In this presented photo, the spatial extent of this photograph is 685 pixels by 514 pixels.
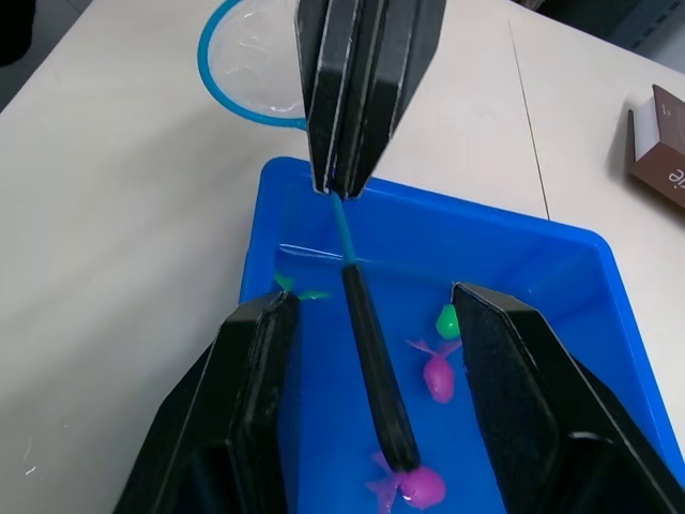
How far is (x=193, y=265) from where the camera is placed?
8.50 inches

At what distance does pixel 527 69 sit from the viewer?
0.464 metres

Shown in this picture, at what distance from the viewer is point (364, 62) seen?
0.284 ft

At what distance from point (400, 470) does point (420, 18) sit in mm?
87

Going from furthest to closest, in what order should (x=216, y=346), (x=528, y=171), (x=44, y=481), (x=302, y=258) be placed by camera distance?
(x=528, y=171), (x=302, y=258), (x=44, y=481), (x=216, y=346)

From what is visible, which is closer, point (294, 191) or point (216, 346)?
point (216, 346)

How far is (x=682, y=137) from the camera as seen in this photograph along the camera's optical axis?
383 mm

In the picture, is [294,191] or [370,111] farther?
[294,191]

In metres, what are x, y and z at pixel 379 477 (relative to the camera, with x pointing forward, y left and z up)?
(0.163, -0.014, -0.087)

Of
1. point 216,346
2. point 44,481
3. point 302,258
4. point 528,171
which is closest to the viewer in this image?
point 216,346

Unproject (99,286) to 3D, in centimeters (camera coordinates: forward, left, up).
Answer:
(19.7, 11.6, -1.5)

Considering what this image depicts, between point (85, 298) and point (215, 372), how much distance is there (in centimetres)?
16.4

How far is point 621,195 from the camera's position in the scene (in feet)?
1.277

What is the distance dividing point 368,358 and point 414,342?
0.136 metres

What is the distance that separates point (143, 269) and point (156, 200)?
1.68 inches

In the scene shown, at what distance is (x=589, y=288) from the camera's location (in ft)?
0.726

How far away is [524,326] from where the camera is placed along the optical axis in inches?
2.78

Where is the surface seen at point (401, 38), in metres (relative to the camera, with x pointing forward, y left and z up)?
(0.086, -0.012, 0.045)

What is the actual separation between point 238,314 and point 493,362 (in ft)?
0.156

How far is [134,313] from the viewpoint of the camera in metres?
0.196

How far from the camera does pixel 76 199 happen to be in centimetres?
21.5

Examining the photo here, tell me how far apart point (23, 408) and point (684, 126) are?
1.792ft

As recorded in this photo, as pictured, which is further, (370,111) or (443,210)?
(443,210)
